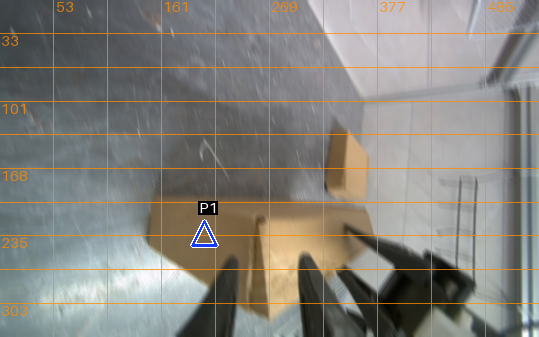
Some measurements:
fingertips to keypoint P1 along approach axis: 0.047 m
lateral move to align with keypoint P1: 0.049 m to the left
